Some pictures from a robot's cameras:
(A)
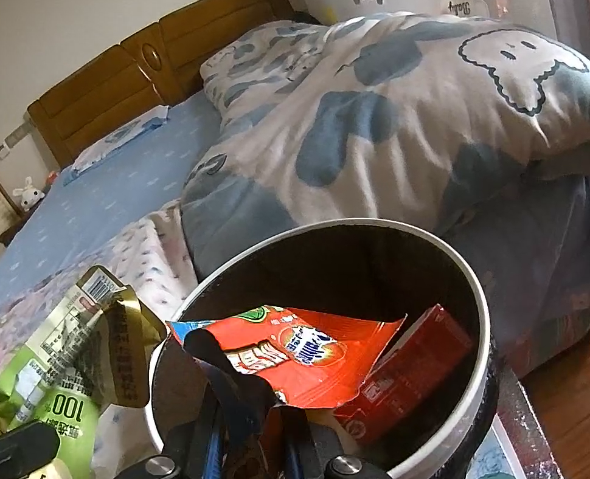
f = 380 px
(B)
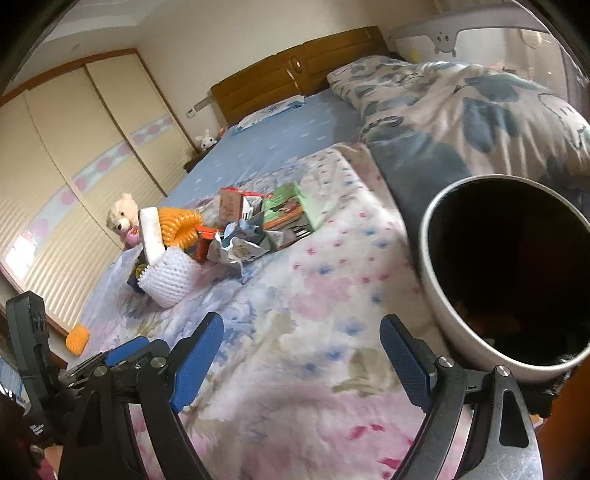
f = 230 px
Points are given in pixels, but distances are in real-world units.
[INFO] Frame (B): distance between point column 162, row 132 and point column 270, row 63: 51.9 inches
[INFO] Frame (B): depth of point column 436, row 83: 16.1 inches
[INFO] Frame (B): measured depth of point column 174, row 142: 79.8 inches
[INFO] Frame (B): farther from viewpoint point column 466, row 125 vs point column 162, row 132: Point column 162, row 132
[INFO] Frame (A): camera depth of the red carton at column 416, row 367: 7.4 inches
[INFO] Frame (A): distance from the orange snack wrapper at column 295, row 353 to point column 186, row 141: 48.9 inches
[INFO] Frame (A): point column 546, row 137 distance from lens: 12.5 inches
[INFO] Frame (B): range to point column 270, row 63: 63.0 inches
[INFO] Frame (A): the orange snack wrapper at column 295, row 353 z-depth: 3.8 inches
